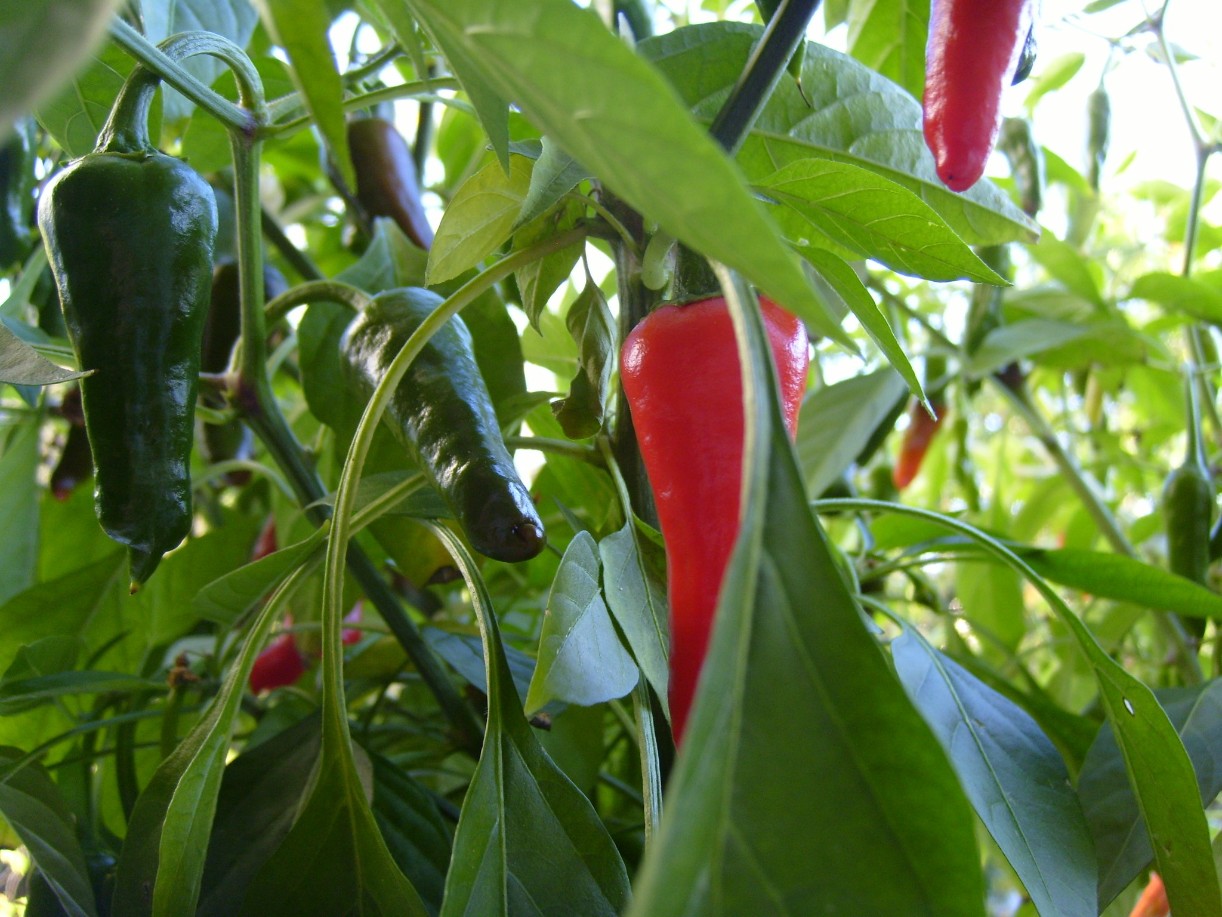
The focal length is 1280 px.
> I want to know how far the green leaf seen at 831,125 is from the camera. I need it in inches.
9.7 in
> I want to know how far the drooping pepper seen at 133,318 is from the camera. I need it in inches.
8.2 in
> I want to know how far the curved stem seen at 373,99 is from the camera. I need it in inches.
9.2 in
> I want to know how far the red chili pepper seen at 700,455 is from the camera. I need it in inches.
7.5 in
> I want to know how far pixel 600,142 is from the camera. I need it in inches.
5.8 in
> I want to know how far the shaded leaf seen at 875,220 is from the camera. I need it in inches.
8.2 in
